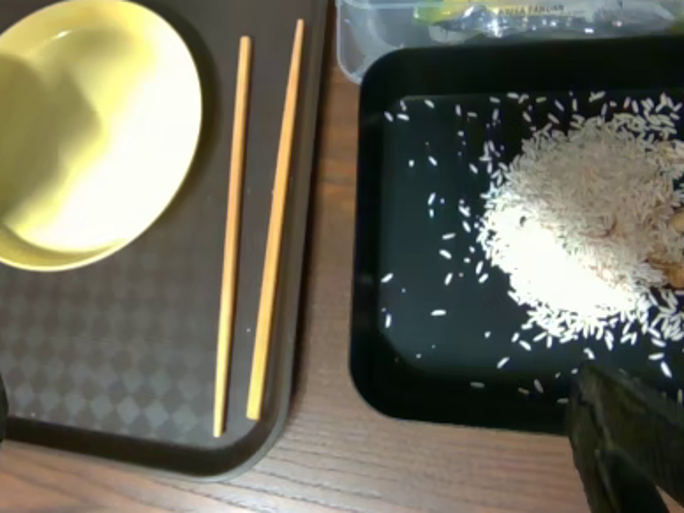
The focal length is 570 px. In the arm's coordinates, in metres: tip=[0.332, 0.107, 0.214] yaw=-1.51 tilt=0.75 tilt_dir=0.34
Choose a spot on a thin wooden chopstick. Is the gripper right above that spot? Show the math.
Thin wooden chopstick: at (267, 311)
Spot straight below the gripper: (383, 385)
Gap right in the image ~ -0.062 m
Gap up in the image ~ 0.038 m
Image right, in the arm's axes = (cos(yaw), sin(yaw)) = (cos(-1.51), sin(-1.51)) = (0.061, -0.998)
Image up, in the arm's axes = (-sin(yaw), cos(yaw)) = (0.998, 0.061)
Move = gap right * image right + gap up * image up = -0.062 * (0.061, -0.998) + 0.038 * (0.998, 0.061) = (0.034, 0.064) m
New position = tip + move = (0.332, 0.107) + (0.034, 0.064) = (0.366, 0.171) m
Length of the move = sqrt(0.034**2 + 0.064**2) = 0.072 m
Lined up (within 0.02 m)? 0.072 >= 0.02, so no
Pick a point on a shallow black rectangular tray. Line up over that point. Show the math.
Shallow black rectangular tray: at (427, 358)
Spot straight below the gripper: (383, 385)
Gap right in the image ~ 0.023 m
Gap up in the image ~ 0.014 m
Image right, in the arm's axes = (cos(yaw), sin(yaw)) = (cos(-1.51), sin(-1.51)) = (0.061, -0.998)
Image up, in the arm's axes = (-sin(yaw), cos(yaw)) = (0.998, 0.061)
Move = gap right * image right + gap up * image up = 0.023 * (0.061, -0.998) + 0.014 * (0.998, 0.061) = (0.015, -0.022) m
New position = tip + move = (0.332, 0.107) + (0.015, -0.022) = (0.347, 0.085) m
Length of the move = sqrt(0.015**2 + (-0.022)**2) = 0.027 m
Lined up before the move (within 0.02 m)? 0.027 >= 0.02, so no
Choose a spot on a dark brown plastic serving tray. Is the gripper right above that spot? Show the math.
Dark brown plastic serving tray: at (97, 334)
Spot straight below the gripper: (383, 385)
Gap right in the image ~ -0.170 m
Gap up in the image ~ 0.026 m
Image right, in the arm's axes = (cos(yaw), sin(yaw)) = (cos(-1.51), sin(-1.51)) = (0.061, -0.998)
Image up, in the arm's axes = (-sin(yaw), cos(yaw)) = (0.998, 0.061)
Move = gap right * image right + gap up * image up = -0.170 * (0.061, -0.998) + 0.026 * (0.998, 0.061) = (0.016, 0.171) m
New position = tip + move = (0.332, 0.107) + (0.016, 0.171) = (0.348, 0.278) m
Length of the move = sqrt(0.016**2 + 0.171**2) = 0.172 m
Lined up (within 0.02 m)? 0.172 >= 0.02, so no
